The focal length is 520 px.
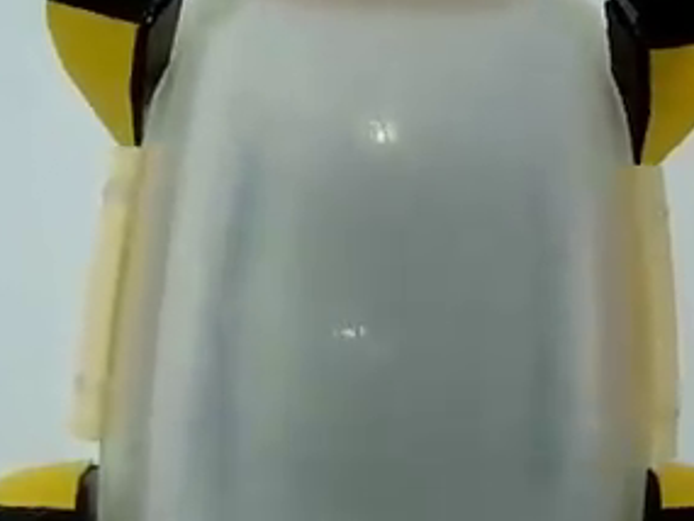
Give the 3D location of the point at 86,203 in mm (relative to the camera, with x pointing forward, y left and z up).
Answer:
(182, 102, 21)

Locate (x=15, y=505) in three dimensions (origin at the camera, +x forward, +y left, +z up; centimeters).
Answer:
(7.4, 6.3, -4.6)

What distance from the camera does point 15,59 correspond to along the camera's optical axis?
0.206m

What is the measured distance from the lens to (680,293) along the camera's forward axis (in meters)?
0.157

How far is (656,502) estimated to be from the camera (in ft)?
0.259

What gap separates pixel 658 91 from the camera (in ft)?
0.292

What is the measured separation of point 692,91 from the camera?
87 mm

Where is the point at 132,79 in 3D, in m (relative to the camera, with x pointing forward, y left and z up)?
(0.098, 0.046, 0.037)

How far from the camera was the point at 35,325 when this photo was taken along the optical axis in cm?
17.2

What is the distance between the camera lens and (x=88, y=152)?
0.188 metres

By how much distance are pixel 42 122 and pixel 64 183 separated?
1.44 inches

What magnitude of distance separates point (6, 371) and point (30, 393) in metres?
0.016

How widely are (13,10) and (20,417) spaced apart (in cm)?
21.0

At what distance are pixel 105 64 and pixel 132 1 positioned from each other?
0.056 feet

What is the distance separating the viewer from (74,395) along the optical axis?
0.162m

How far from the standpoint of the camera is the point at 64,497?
81 mm
